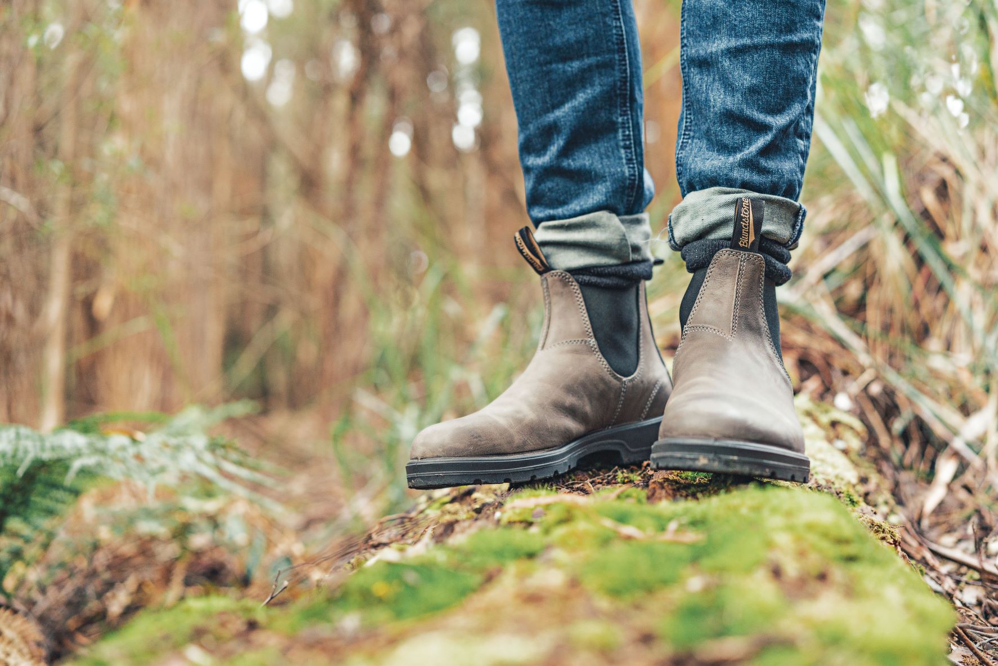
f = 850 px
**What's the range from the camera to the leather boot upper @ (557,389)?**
About 26.4 inches from the camera.

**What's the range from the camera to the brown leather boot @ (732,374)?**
About 23.0 inches from the camera.

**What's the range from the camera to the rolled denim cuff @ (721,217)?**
About 23.5 inches from the camera.

